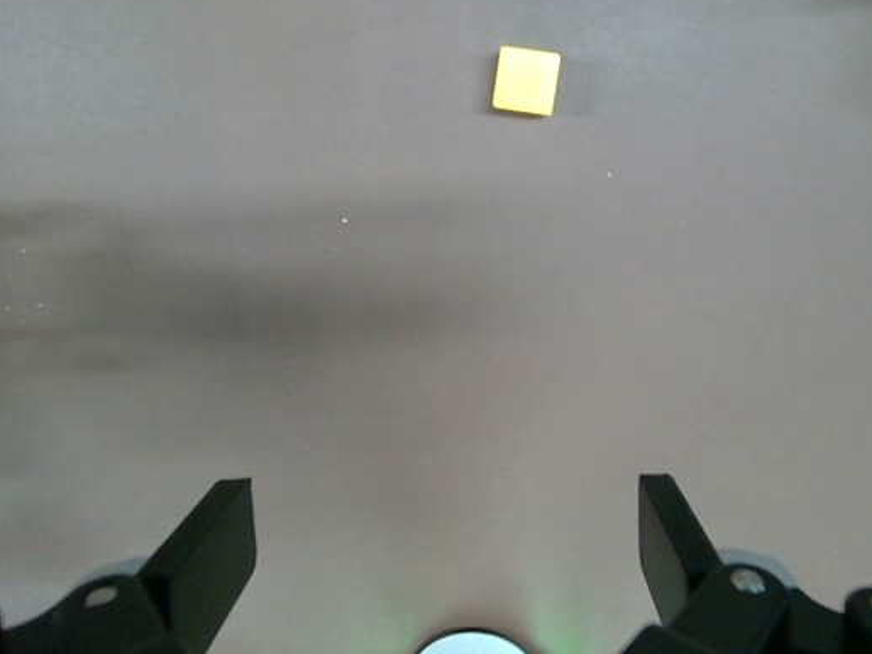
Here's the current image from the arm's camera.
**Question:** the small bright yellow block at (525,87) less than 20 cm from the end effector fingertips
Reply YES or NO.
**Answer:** NO

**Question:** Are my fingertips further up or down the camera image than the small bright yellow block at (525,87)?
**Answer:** down

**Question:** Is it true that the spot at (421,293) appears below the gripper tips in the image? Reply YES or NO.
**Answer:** NO

